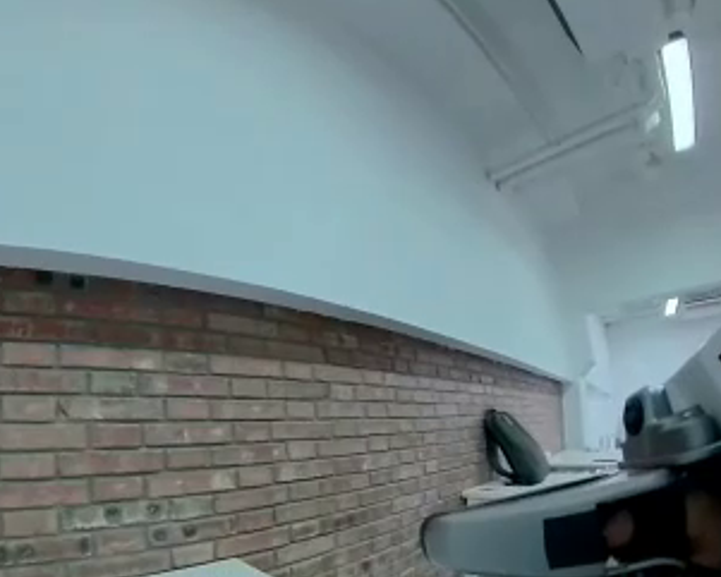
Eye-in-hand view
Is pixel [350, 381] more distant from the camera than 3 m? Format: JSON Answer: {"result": false}
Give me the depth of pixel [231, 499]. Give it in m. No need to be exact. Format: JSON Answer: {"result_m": 0.71}
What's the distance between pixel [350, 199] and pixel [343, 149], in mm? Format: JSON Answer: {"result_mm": 208}
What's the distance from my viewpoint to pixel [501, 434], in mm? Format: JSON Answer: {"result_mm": 1794}
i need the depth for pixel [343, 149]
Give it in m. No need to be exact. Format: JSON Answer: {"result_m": 1.31}
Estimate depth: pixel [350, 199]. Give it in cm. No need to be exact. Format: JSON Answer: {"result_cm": 124}
